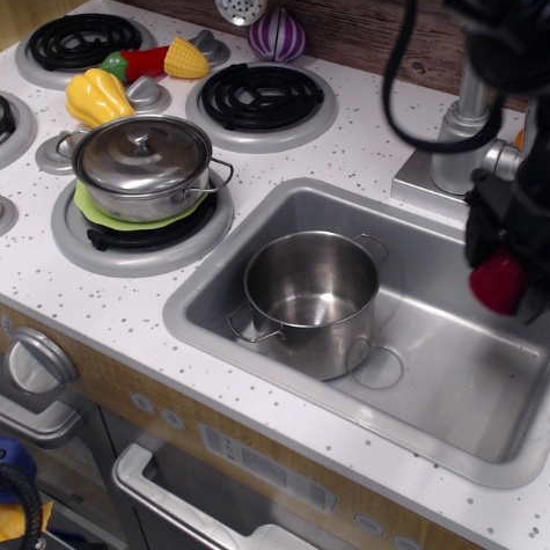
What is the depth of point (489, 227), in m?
0.43
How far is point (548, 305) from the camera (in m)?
0.41
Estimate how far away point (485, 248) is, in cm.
46.0
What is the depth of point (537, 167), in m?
0.36
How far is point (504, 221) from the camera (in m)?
0.41
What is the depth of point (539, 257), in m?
0.40
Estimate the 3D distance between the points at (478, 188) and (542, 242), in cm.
5.6
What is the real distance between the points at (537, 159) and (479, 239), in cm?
9.5
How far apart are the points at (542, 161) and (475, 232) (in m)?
0.09
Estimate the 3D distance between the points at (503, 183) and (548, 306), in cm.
7.8
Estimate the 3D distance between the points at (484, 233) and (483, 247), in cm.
2.0
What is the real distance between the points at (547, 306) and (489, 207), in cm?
6.8
